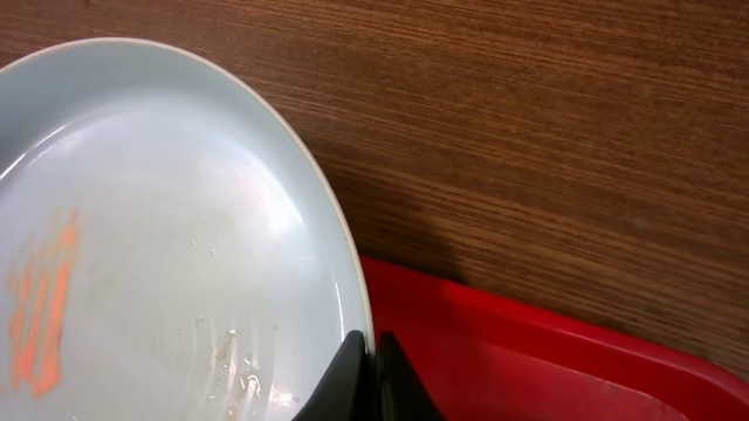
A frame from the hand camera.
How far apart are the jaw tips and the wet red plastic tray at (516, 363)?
56 mm.

